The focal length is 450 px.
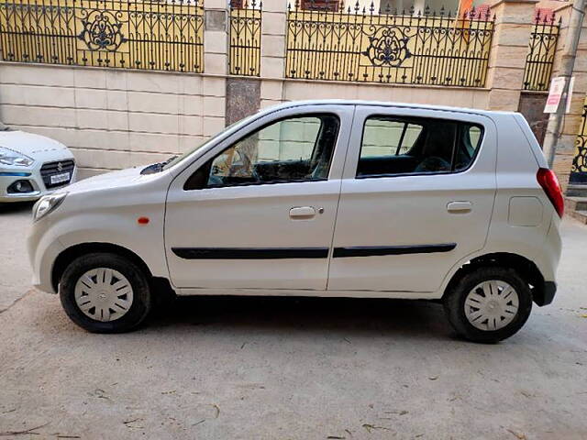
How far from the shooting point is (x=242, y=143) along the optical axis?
3383 millimetres

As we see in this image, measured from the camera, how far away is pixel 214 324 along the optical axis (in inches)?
147

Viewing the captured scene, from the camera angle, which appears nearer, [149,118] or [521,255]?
[521,255]

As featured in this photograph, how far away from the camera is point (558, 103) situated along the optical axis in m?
7.34

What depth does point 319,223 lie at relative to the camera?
3.29 metres

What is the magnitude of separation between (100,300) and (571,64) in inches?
317

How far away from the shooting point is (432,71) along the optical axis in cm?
925

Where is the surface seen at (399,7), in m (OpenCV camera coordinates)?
(4.33, -8.68, 18.45)

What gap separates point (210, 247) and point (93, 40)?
7.81 m

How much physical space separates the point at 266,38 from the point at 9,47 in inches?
208

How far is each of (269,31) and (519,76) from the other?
510 cm

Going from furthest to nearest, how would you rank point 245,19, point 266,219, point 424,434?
point 245,19 > point 266,219 > point 424,434

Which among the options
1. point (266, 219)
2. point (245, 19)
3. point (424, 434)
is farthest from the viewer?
point (245, 19)

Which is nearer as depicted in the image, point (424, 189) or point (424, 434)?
point (424, 434)

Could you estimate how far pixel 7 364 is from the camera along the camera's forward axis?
3051 millimetres

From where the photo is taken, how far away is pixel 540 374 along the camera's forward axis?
3.22 m

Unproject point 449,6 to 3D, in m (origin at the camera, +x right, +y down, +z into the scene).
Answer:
(6.56, -8.95, 18.95)

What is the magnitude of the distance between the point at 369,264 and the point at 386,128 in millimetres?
1096

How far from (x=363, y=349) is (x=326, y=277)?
626mm

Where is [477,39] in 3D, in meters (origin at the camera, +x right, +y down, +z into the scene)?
(3.72, -3.65, 9.14)

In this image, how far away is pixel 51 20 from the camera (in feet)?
30.1

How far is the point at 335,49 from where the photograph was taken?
916 cm

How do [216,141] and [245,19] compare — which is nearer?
[216,141]
